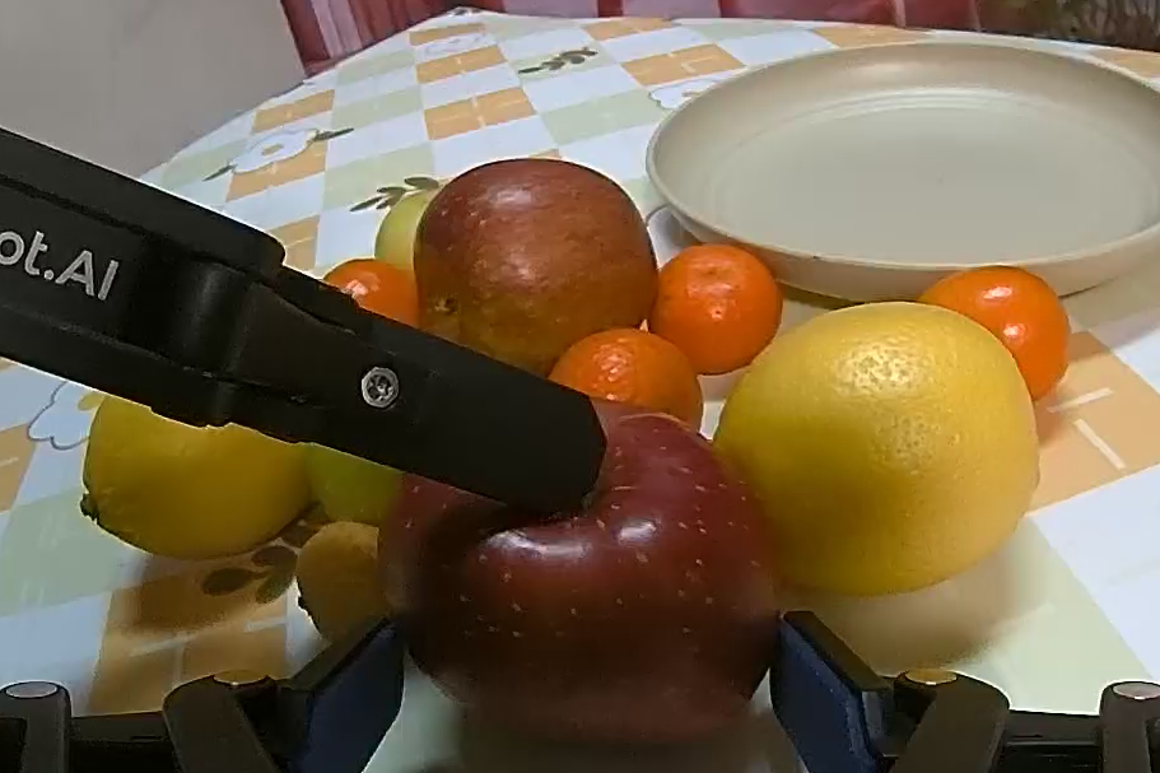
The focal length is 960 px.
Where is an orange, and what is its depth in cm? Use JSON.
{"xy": [627, 366], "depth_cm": 21.4}
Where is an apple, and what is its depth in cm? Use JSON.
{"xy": [627, 619], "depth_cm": 12.0}
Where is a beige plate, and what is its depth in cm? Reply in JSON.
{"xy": [874, 171], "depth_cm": 33.1}
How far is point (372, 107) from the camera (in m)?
0.54
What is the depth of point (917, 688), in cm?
9.8
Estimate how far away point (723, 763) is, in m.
0.17
